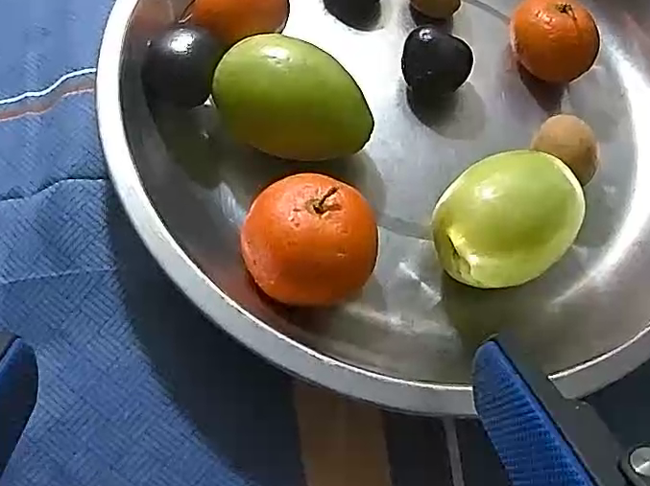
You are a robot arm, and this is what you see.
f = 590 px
Tell me how wide the dark wrinkled fruit located at (x=181, y=58) is.
(A) 18.2 cm (B) 4.8 cm (C) 2.4 cm (D) 9.3 cm
C
Estimate depth: the small brown fruit located at (x=565, y=137).
(A) 4.8 cm (B) 17.7 cm (C) 7.5 cm (D) 11.5 cm
B
I'd like the distance from the camera to the dark wrinkled fruit located at (x=181, y=58).
(A) 10.9 cm (B) 33.0 cm (C) 6.3 cm (D) 19.0 cm
D
